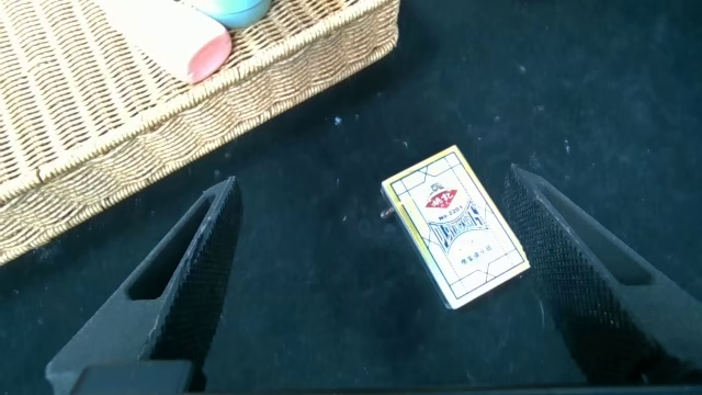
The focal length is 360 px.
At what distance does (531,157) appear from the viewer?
0.884 feet

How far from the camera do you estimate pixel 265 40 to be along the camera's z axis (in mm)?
297

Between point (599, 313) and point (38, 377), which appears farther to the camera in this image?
point (38, 377)

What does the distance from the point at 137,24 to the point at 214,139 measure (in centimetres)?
10.8

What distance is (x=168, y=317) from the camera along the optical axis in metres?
0.066

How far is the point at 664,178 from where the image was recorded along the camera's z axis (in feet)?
0.857

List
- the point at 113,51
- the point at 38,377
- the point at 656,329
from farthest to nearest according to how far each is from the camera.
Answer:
the point at 113,51 > the point at 38,377 > the point at 656,329

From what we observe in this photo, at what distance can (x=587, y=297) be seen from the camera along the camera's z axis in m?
0.080

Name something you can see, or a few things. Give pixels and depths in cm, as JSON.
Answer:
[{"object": "card deck", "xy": [455, 226], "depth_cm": 23.9}]

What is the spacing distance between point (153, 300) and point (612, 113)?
33.6 cm

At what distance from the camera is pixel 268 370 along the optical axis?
234 mm

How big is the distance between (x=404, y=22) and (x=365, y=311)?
0.241 metres

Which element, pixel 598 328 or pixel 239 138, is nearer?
pixel 598 328

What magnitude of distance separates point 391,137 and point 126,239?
0.214 m

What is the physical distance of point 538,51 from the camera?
0.295 metres

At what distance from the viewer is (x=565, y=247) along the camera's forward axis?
8.6cm

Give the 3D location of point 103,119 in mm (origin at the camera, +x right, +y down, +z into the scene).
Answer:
(-193, -62, 282)

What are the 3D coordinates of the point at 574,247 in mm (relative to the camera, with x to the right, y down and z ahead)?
(54, 12, 82)
